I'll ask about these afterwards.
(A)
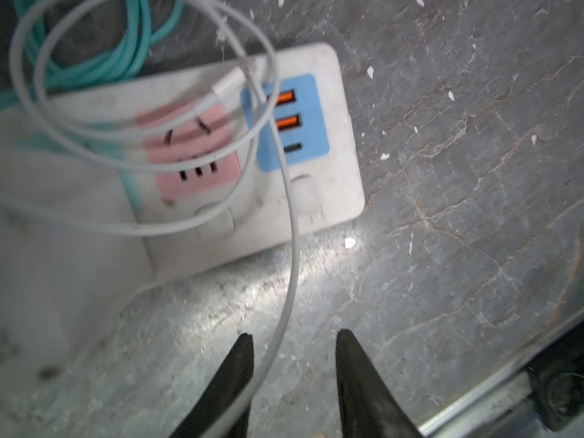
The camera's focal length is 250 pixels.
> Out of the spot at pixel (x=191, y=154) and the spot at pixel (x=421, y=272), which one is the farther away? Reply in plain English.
I'd go with the spot at pixel (x=421, y=272).
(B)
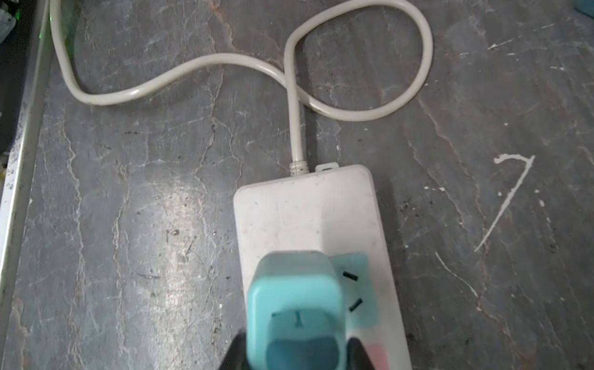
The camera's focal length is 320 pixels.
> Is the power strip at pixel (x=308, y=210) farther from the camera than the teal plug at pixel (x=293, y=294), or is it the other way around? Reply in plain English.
The power strip is further away.
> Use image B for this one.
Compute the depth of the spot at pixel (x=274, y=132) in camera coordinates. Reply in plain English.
Maybe 21.4 cm.
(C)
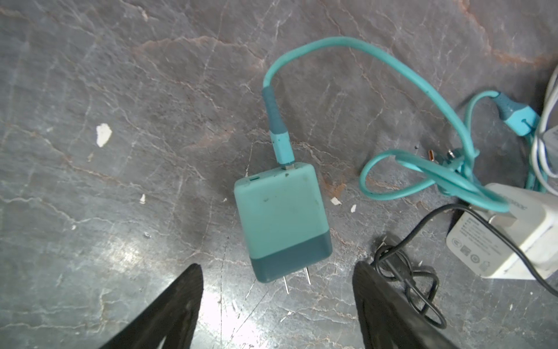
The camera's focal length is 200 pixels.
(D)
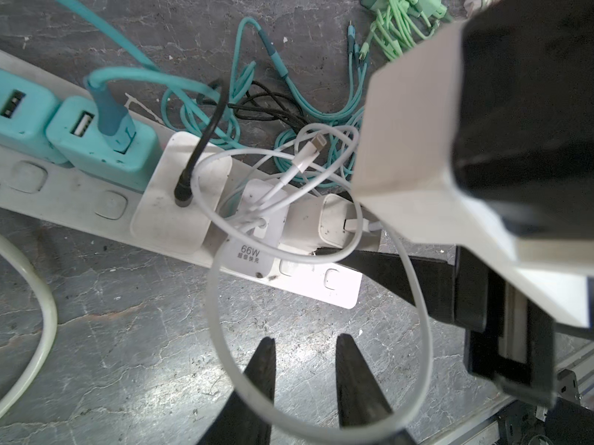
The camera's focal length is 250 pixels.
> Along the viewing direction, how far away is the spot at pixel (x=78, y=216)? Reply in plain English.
Close to 15.6 cm.
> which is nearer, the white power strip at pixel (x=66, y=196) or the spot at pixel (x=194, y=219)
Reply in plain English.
It looks like the spot at pixel (x=194, y=219) is nearer.
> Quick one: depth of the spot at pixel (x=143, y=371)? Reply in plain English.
Looks like 18.8 cm.
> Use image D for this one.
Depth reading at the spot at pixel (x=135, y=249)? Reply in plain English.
Roughly 19.0 cm.
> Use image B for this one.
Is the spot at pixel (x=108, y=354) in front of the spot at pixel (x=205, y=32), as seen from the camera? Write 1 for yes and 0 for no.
1
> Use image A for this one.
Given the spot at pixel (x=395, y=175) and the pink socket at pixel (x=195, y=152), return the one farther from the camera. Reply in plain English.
The spot at pixel (x=395, y=175), it's more distant.
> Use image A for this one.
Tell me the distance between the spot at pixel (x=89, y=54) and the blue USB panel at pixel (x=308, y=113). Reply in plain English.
Best guess: 10.7 cm.
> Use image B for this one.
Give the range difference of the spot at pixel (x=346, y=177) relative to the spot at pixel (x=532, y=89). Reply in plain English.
-3.3 cm, approximately.
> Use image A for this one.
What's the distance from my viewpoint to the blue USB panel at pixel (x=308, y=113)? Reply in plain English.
The depth is 10.9 cm.
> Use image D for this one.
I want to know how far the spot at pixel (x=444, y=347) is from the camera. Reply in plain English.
Roughly 30.1 cm from the viewpoint.
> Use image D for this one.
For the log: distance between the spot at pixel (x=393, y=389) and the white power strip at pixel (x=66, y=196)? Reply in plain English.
32.1 cm or so.
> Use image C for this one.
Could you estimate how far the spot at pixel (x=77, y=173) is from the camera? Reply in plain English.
It's 9.3 cm away.
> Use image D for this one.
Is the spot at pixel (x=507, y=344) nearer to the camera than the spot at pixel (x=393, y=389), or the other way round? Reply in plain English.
It looks like the spot at pixel (x=507, y=344) is nearer.
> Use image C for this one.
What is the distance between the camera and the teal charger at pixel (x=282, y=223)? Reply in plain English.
It's 9.1 cm away.
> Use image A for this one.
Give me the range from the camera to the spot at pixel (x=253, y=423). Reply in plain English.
Close to 16.5 cm.
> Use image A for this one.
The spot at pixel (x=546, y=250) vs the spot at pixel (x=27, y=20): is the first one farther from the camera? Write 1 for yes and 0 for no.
1
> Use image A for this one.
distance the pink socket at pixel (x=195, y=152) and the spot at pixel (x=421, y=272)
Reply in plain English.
About 16.2 cm apart.
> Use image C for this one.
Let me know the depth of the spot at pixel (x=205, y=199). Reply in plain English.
Estimated at 10.7 cm.
